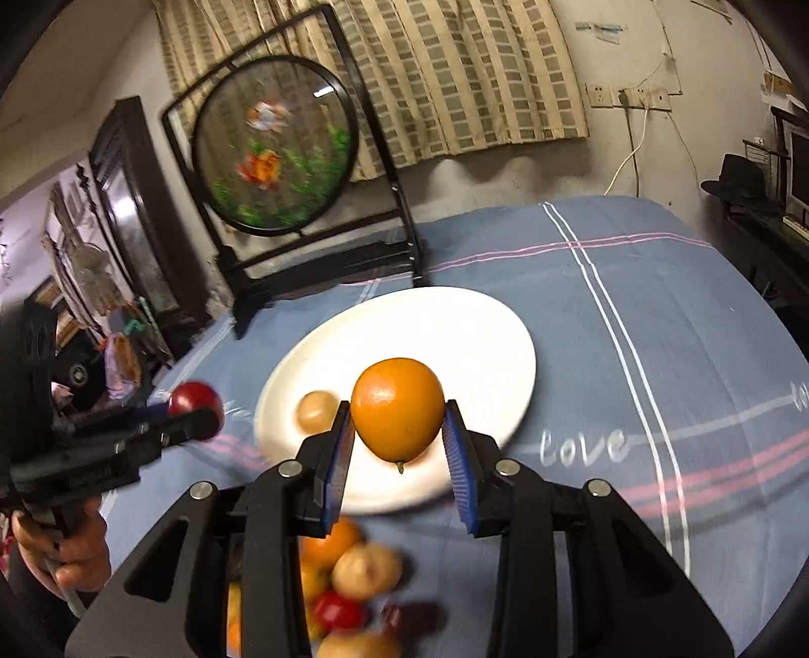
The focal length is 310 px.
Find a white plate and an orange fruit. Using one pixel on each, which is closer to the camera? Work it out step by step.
White plate: at (485, 324), depth ≈ 28.9 cm
Orange fruit: at (397, 407), depth ≈ 10.2 cm
Compare the depths: 10.2 < 28.9
Closer: orange fruit
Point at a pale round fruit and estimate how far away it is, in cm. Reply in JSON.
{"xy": [316, 410], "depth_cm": 24.7}
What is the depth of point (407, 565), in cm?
15.5
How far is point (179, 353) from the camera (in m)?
1.580
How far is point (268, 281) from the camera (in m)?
0.525
